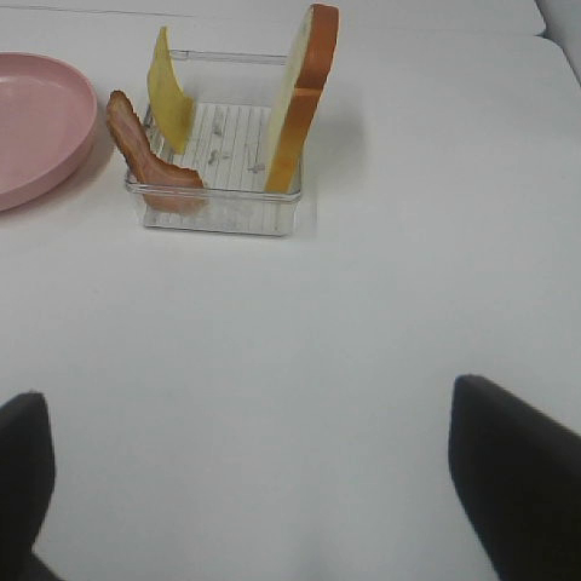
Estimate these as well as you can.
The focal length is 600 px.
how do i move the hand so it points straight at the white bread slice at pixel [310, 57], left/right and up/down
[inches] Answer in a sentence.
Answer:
For the TCP to aim directly at the white bread slice at pixel [310, 57], the required in-plane correction is 2.1 inches right and 2.3 inches up.
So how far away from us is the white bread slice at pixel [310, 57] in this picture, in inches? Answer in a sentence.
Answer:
Measured from the camera, the white bread slice at pixel [310, 57] is 16.5 inches away.
